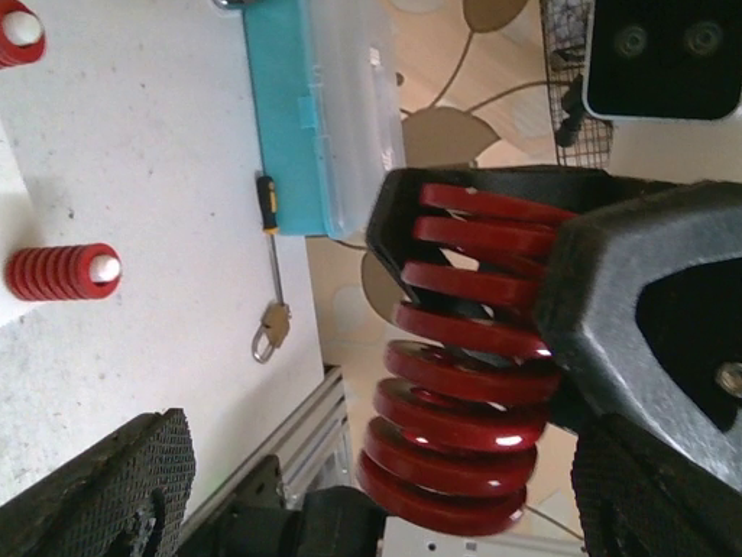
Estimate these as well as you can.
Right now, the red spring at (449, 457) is 0.013 metres from the gripper tips.
